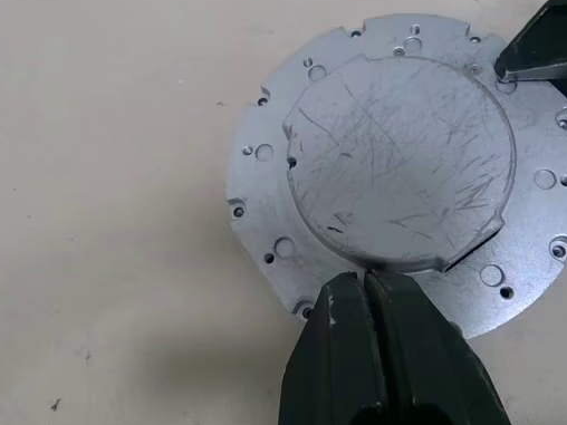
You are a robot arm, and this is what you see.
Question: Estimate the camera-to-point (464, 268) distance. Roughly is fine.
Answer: 4 inches

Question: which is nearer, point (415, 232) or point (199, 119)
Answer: point (415, 232)

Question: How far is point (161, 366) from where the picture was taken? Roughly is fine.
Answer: 4 inches

